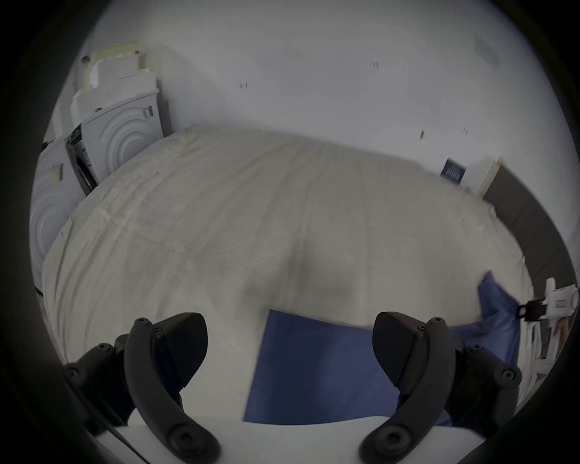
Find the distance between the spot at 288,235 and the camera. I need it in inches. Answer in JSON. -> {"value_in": 11.6}
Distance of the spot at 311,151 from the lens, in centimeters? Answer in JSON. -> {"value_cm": 59.6}
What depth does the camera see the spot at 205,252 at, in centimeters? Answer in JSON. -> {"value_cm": 25.6}
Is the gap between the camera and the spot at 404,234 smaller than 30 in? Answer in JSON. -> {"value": true}
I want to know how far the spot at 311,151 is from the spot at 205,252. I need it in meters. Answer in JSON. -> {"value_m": 0.527}
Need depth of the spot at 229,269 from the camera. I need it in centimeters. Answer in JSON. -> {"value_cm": 24.1}
